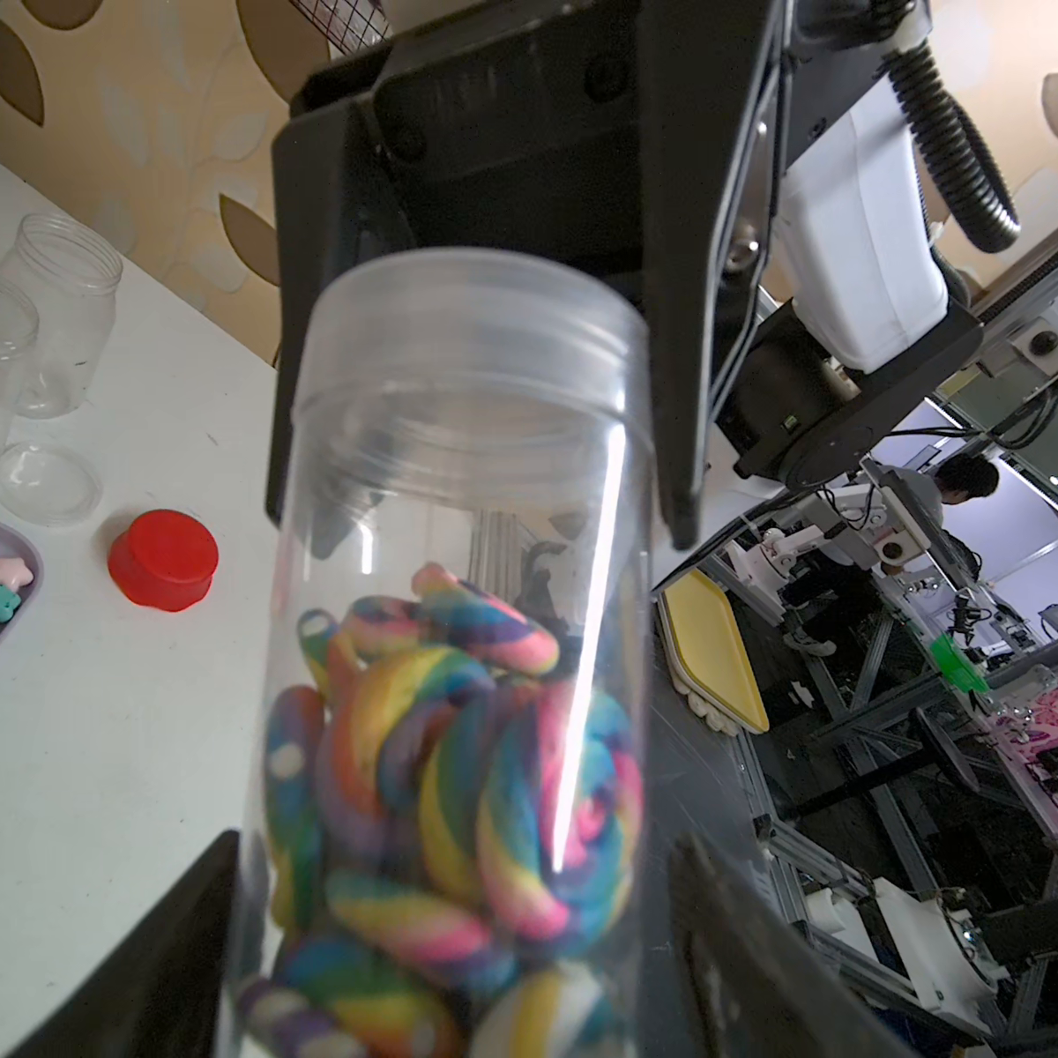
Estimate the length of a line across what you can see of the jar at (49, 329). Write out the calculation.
Actual span ~ 14.0 cm
Edges: (36, 418), (66, 217)
Span in the image = sqrt((66 - 36)**2 + (418 - 217)**2) = 203 px
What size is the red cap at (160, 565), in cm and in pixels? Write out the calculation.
Actual span ~ 6.8 cm
Edges: (147, 605), (179, 512)
Span in the image = sqrt((179 - 147)**2 + (605 - 512)**2) = 98 px
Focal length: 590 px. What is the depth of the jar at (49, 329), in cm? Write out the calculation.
Distance from the camera = focal length * actual span / span in the image = 590 * 14.0 / 203 = 40.7 cm
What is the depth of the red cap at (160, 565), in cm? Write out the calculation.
Distance from the camera = focal length * actual span / span in the image = 590 * 6.8 / 98 = 40.9 cm
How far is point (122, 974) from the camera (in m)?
0.065
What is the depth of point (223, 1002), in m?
0.069
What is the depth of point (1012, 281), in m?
0.658
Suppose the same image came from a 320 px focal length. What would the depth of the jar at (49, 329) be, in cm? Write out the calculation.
Distance from the camera = focal length * actual span / span in the image = 320 * 14.0 / 203 = 22.1 cm
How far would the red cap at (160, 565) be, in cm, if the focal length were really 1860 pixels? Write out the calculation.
Distance from the camera = focal length * actual span / span in the image = 1860 * 6.8 / 98 = 129.1 cm
